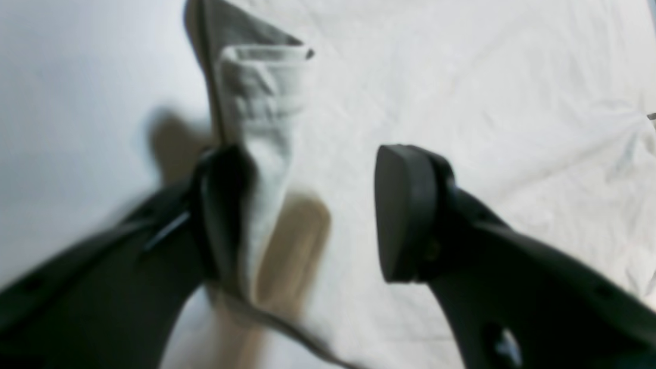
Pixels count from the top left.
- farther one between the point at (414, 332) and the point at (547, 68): point at (547, 68)
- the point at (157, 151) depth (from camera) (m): 0.10
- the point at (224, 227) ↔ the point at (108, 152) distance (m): 0.04
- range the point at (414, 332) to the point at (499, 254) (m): 0.12
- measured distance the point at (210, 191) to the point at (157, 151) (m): 0.04
